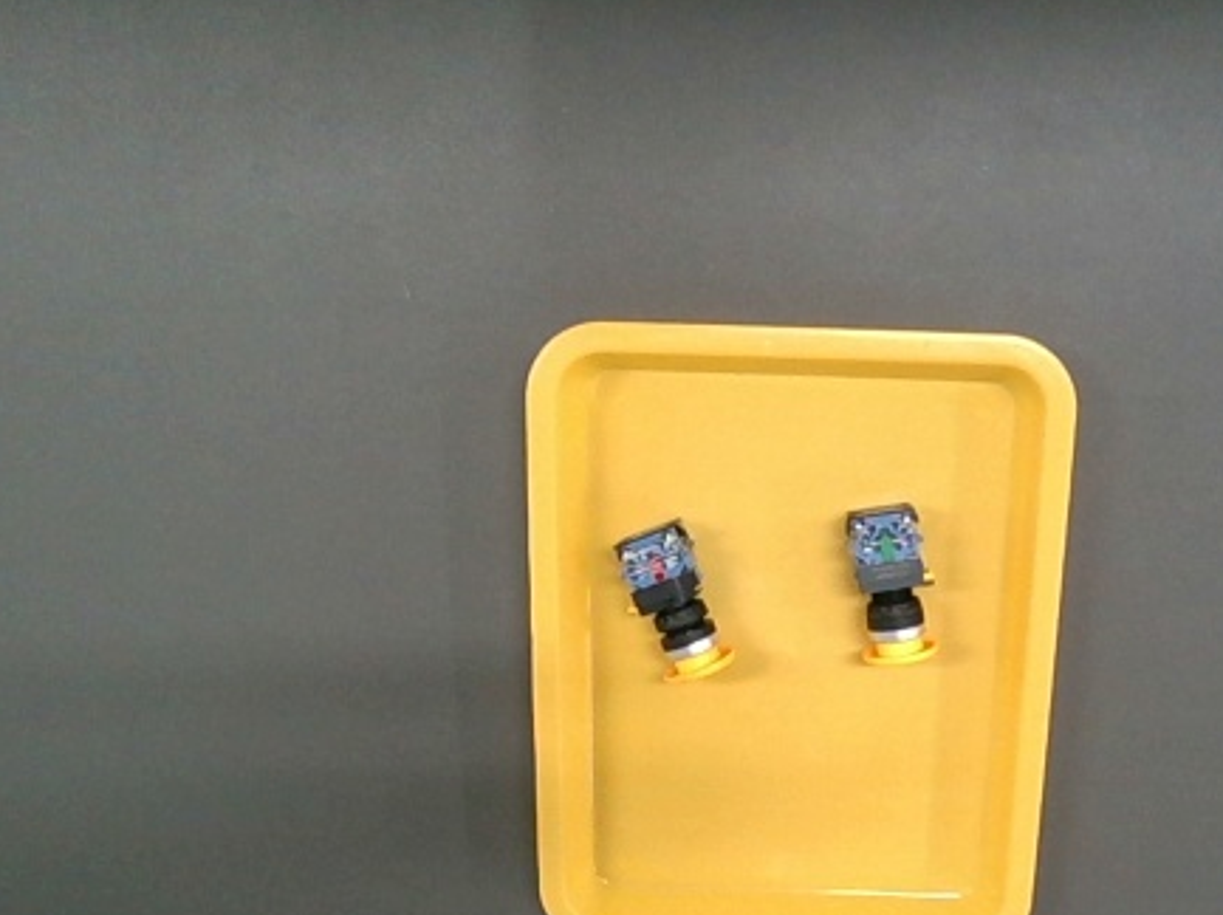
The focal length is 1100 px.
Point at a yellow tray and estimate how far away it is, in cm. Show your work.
Location: (817, 806)
Edges: (536, 634), (1052, 649)
Size in pixels = √((1052 − 536)² + (649 − 634)²) = 516 px
Real size ≈ 26.2 cm
Depth = focal length × real size / size in pixels = 1100 × 26.2 / 516 = 55.9 cm
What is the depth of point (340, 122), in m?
0.526
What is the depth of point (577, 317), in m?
0.545
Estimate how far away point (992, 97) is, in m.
0.517
